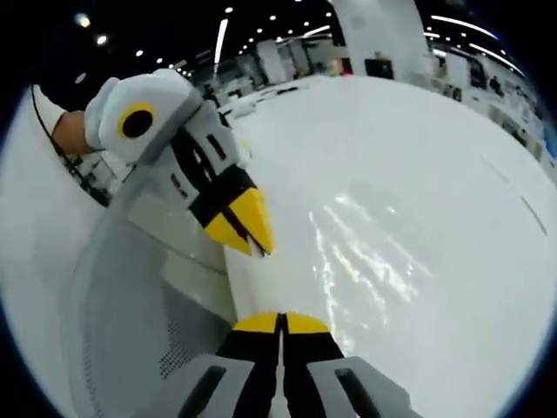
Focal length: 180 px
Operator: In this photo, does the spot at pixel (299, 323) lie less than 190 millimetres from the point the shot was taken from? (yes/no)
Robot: yes
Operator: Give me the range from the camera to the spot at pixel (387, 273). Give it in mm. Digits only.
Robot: 168
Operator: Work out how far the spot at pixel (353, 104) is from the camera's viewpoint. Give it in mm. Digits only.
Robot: 510
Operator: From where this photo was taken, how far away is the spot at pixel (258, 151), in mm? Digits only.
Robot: 429
